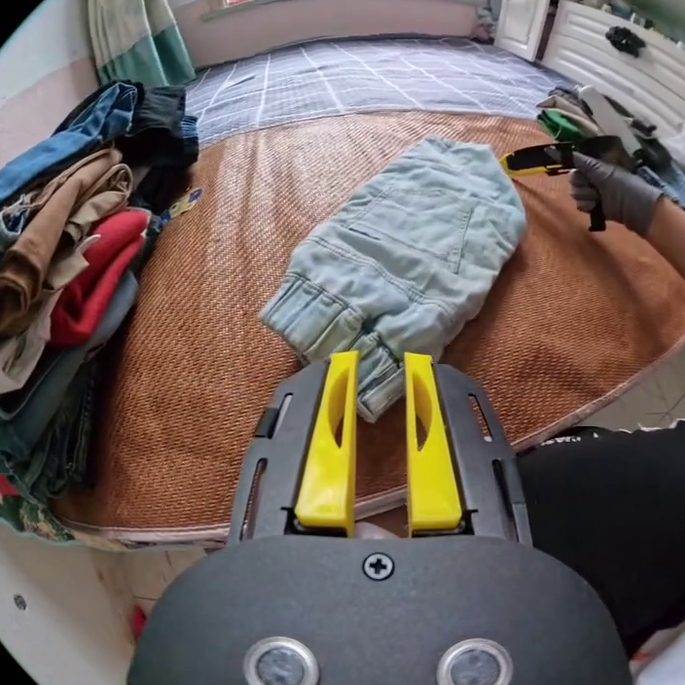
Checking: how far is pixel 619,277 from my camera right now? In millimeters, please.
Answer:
775 millimeters
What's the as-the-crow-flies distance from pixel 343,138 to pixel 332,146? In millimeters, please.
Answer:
115 millimeters
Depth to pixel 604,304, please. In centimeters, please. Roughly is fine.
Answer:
73 centimeters
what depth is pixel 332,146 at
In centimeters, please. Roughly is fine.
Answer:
128 centimeters
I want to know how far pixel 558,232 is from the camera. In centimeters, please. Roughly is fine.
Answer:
90 centimeters
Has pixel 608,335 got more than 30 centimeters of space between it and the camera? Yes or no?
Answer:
yes
